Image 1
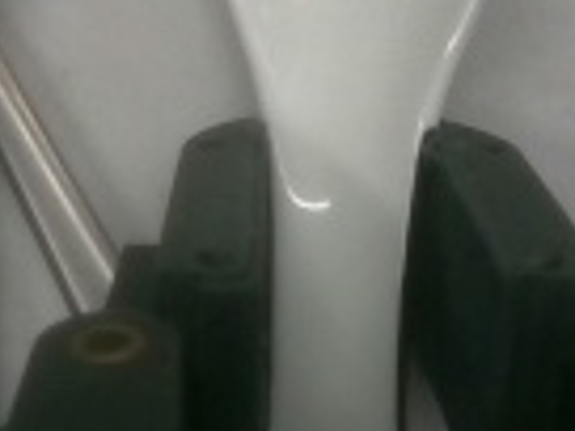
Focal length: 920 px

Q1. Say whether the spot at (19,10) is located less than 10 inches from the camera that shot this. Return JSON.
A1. {"answer": true}

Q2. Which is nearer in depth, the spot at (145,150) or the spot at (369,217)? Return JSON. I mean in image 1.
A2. {"answer": "spot at (369,217)"}

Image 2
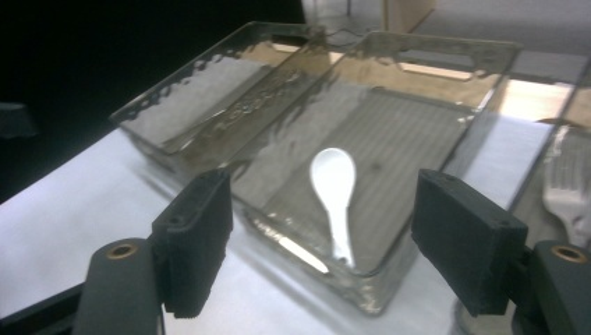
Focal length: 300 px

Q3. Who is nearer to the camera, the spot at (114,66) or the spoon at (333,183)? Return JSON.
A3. {"answer": "spoon at (333,183)"}

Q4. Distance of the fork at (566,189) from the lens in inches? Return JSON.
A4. {"answer_in": 9.8}

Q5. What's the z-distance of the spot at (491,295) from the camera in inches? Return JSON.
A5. {"answer_in": 2.7}

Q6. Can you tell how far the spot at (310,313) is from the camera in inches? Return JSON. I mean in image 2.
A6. {"answer_in": 9.1}

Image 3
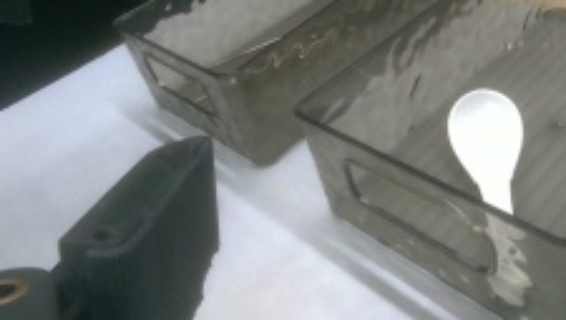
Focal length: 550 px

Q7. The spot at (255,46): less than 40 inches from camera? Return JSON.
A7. {"answer": true}

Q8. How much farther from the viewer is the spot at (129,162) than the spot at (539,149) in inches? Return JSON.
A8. {"answer_in": 4.2}

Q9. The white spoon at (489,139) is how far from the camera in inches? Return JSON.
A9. {"answer_in": 11.9}

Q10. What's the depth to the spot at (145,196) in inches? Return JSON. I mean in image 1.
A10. {"answer_in": 4.5}

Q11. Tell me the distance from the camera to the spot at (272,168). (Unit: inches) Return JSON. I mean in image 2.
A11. {"answer_in": 12.0}

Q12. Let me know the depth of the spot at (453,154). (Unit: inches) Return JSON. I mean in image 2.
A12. {"answer_in": 8.1}

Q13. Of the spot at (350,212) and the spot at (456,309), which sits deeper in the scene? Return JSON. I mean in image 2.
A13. {"answer": "spot at (350,212)"}

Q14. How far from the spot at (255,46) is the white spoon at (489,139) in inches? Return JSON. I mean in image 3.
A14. {"answer_in": 10.0}

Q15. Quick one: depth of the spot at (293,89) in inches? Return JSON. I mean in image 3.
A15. {"answer_in": 14.0}

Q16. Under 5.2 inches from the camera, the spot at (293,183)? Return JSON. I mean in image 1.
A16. {"answer": true}

